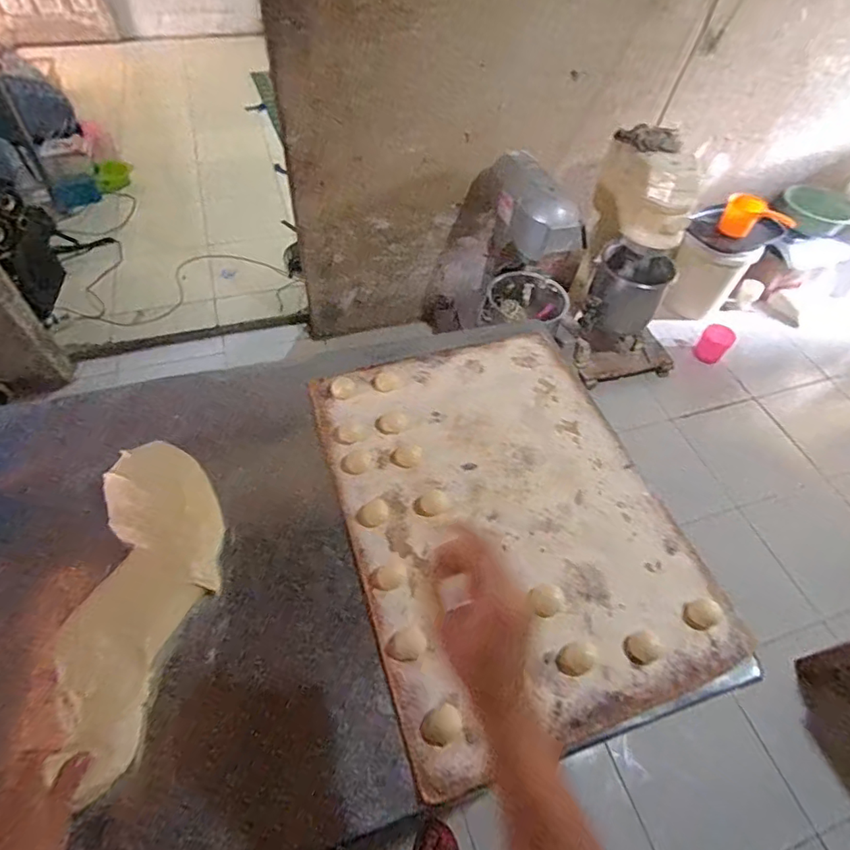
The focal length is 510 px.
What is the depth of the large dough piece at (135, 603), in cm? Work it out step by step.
Edge pixels: (182, 449), (76, 811)
True size ≈ 43.6 cm
Size in pixels = sqrt((182 - 76)^2 + (811 - 449)^2) = 377 px
Depth = focal length * true size / size in pixels = 510 * 43.6 / 377 = 59.0 cm
